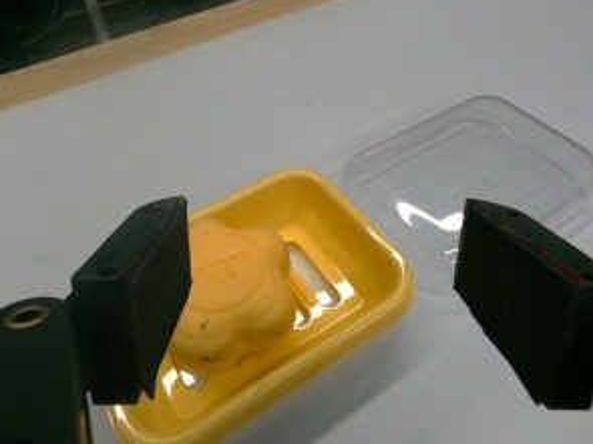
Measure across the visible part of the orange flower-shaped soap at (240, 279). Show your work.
True span: about 5.5 cm
Endpoints: (226, 367), (248, 230)
Span in pixels = sqrt((248 - 226)^2 + (367 - 230)^2) = 139 px
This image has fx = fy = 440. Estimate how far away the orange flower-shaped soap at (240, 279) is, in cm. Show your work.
Distance from the camera = focal length * true span / span in pixels = 440 * 5.5 / 139 = 17.4 cm
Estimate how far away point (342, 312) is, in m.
0.202
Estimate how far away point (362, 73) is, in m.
0.340
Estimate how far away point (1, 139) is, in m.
0.302
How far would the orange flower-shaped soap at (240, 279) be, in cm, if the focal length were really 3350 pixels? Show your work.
Distance from the camera = focal length * true span / span in pixels = 3350 * 5.5 / 139 = 132.6 cm
